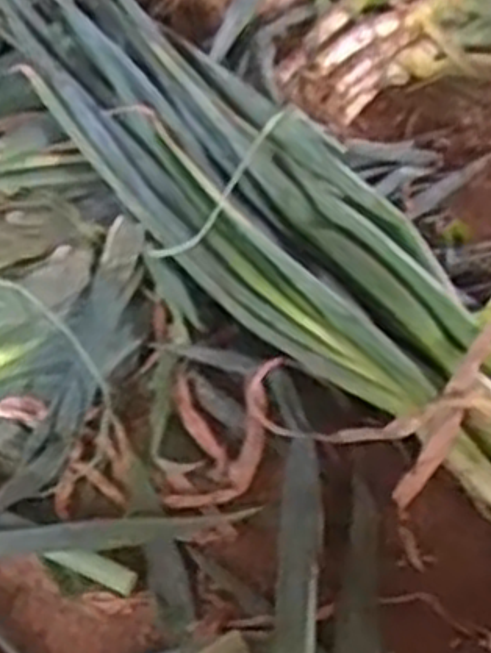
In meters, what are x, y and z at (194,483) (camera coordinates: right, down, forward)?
(-0.049, 0.151, 1.022)

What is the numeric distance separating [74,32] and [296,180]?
11.97 inches

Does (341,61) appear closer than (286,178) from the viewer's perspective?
No

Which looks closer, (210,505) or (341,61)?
(210,505)

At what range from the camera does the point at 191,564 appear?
963 millimetres

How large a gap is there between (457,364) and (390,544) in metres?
0.217

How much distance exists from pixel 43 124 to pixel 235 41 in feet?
1.028

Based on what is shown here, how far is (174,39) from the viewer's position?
1.288m

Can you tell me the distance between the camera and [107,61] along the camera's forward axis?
4.064 ft

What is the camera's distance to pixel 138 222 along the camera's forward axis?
1.149m

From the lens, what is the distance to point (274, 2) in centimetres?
142.0

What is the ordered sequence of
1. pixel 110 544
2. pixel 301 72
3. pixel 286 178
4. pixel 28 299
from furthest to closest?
pixel 301 72
pixel 286 178
pixel 28 299
pixel 110 544

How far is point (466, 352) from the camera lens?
1.089 m

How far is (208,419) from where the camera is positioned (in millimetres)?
1065

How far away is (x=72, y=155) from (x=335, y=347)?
1.136ft

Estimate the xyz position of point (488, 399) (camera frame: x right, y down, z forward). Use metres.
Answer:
(0.239, 0.071, 1.043)

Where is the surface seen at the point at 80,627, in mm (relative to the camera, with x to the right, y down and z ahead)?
(-144, 260, 914)

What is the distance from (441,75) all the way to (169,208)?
521mm

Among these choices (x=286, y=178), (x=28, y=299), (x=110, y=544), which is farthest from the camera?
(x=286, y=178)

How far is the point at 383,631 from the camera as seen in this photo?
900mm

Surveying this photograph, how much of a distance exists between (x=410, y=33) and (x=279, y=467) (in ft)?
2.429

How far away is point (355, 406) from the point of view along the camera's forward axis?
1.086 m
